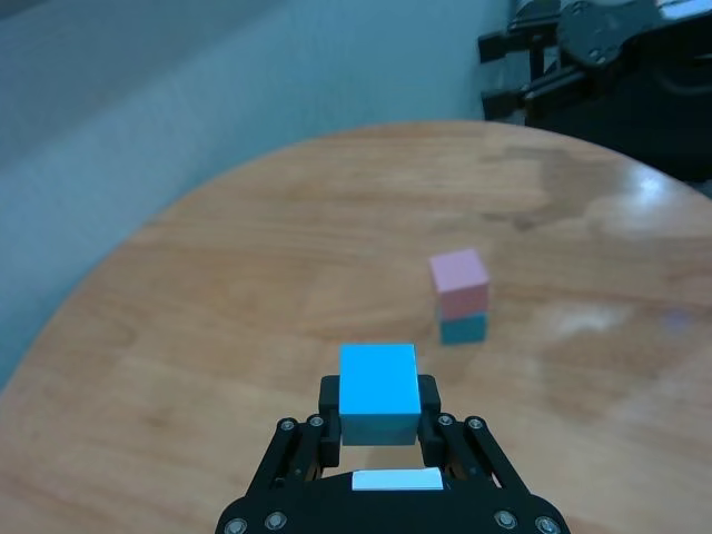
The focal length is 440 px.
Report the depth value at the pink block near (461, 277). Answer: 26.3 centimetres.
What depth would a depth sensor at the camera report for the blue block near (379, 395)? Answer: 16.1 centimetres.
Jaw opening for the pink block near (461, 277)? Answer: 3.1 centimetres.
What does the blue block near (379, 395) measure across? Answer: 2.9 centimetres.
